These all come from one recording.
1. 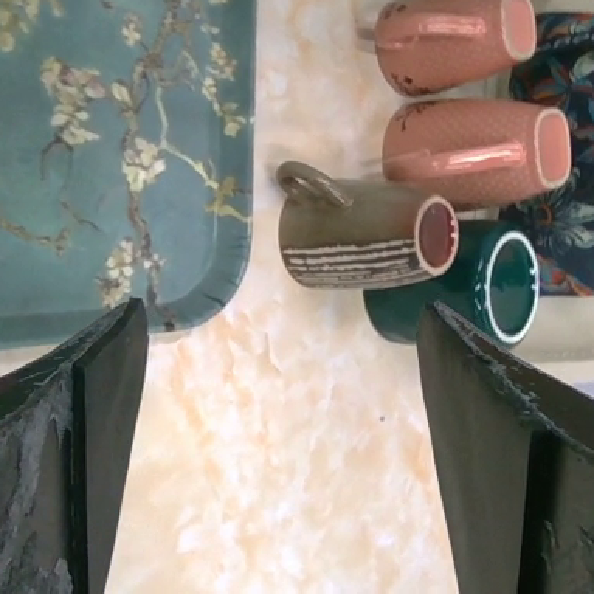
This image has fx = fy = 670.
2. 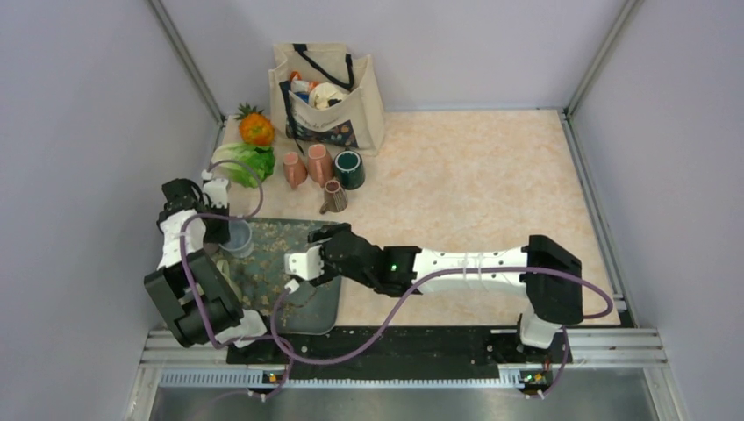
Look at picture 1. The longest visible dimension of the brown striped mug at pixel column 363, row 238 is 100 millimeters.
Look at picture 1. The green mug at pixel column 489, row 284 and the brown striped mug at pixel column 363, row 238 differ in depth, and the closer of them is the brown striped mug.
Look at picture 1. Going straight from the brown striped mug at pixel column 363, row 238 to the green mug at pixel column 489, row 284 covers 103 millimeters.
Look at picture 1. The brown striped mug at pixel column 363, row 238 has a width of 58 millimeters.
